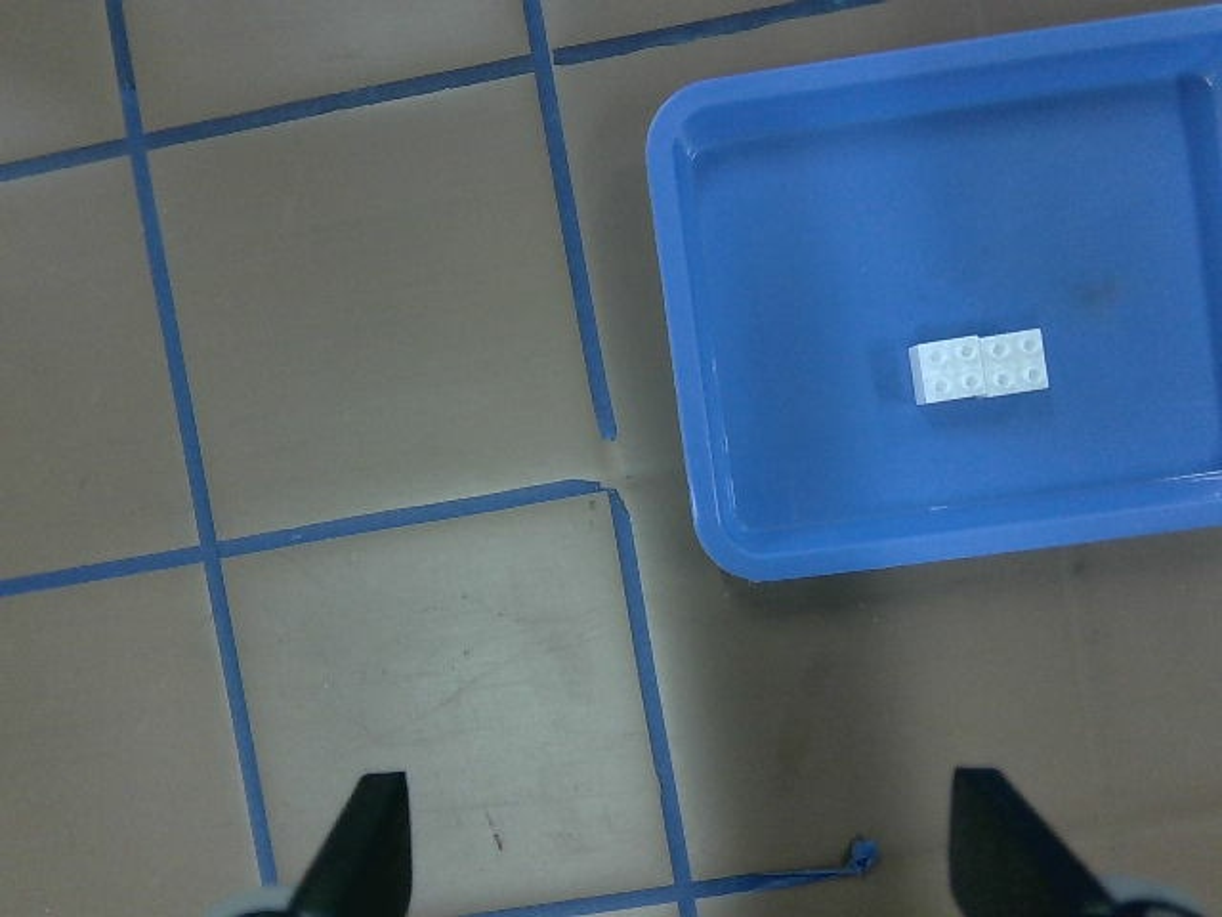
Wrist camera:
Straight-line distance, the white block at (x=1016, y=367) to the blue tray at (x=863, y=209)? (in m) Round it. Looks like 0.12 metres.
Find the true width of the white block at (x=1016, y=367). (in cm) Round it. Just about 3 centimetres.
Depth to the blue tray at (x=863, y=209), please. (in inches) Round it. Estimated at 19 inches.
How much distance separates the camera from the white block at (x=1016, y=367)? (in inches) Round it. I'd say 18 inches.
